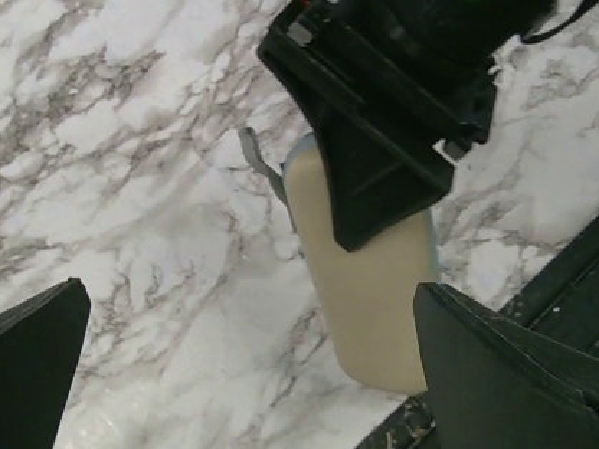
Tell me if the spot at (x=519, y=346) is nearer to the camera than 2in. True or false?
false
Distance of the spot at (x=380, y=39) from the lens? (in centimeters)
Maybe 22.3cm.
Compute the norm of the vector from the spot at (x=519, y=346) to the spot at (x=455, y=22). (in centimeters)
Looks like 15.0cm.
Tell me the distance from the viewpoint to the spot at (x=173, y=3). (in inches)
I'd estimate 21.5in.
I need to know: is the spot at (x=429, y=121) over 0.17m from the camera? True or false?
true
